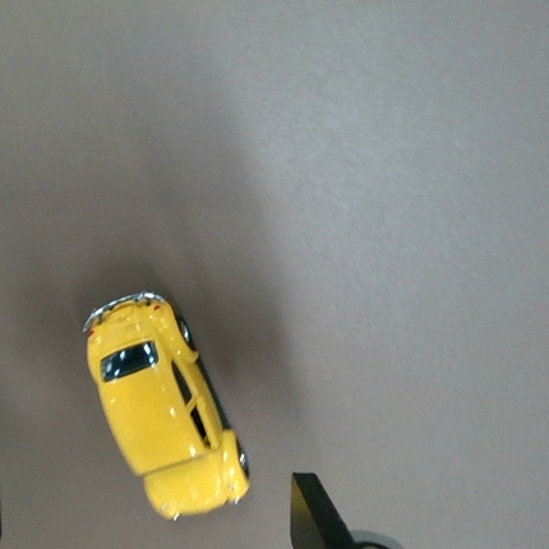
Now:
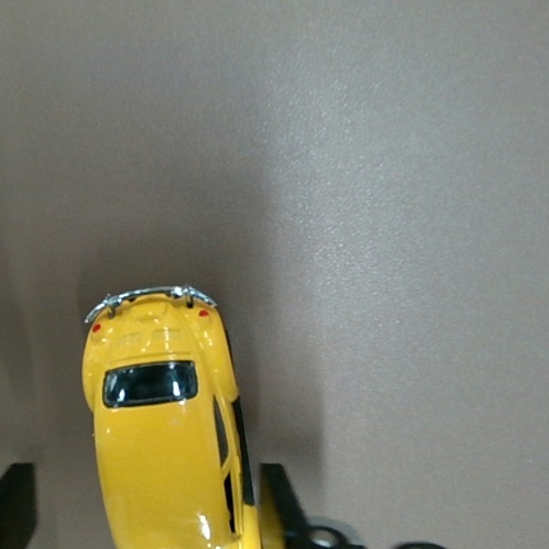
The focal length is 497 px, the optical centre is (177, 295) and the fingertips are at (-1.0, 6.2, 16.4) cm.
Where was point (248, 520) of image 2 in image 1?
[225, 436]
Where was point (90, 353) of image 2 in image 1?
[90, 351]
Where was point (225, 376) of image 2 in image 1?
[178, 345]
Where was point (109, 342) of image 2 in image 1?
[100, 340]
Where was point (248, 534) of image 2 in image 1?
[228, 445]
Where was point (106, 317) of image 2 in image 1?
[97, 324]
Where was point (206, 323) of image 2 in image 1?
[159, 314]
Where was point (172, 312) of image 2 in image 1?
[137, 311]
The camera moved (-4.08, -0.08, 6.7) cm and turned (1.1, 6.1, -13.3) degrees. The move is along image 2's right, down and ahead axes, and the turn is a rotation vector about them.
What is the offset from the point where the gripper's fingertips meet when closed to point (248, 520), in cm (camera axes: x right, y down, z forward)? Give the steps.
Same point in image 1: (225, 436)
Lens distortion: small
Corrected for the turn = (225, 436) rotated by (-1.1, -6.1, 13.3) degrees = (138, 447)
Disparity in x = 138 - 248 = -110 px
Pixels from centre = 138 - 177 = -39 px
Depth = (focal length × move right - pixels from centre × move ahead) / disparity = (497 × (-4.08) - (-39) × 6.7) / (-110) = (-2027.76 - (-261.3)) / (-110) = -1766.46 / (-110) = 16.1 cm
Right of the camera = (x - centre x) × depth / focal length = (248 - 177) × 16.1 / 497 = 2.3 cm
Down from the camera = (y - centre y) × depth / focal length = (520 - 295) × 16.1 / 497 = 7.3 cm
Offset = (right, down, depth) - fingertips = (2.3, 7.3, 16.1) - (-1.0, 6.2, 16.4) = (3.3, 1.1, -0.3) cm
Would the fingertips close on that exact spot? maybe
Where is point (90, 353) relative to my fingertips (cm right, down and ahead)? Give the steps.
Same point in image 1: (90, 351)
Lens distortion: small
Corrected for the turn = (90, 351) rotated by (-1.1, -6.1, 13.3) degrees = (22, 334)
Disparity in x = 22 - 90 = -68 px
Pixels from centre = 22 - 177 = -155 px
Depth = (focal length × move right - pixels from centre × move ahead) / disparity = (497 × (-4.08) - (-155) × 6.7) / (-68) = (-2027.76 - (-1038.5)) / (-68) = -989.26 / (-68) = 14.5 cm
Right of the camera = (x - centre x) × depth / focal length = (90 - 177) × 14.5 / 497 = -2.5 cm
Down from the camera = (y - centre y) × depth / focal length = (353 - 295) × 14.5 / 497 = 1.7 cm
Offset = (right, down, depth) - fingertips = (-2.5, 1.7, 14.5) - (-1.0, 6.2, 16.4) = (-1.5, -4.5, -1.9) cm
Would the fingertips close on that exact spot? no
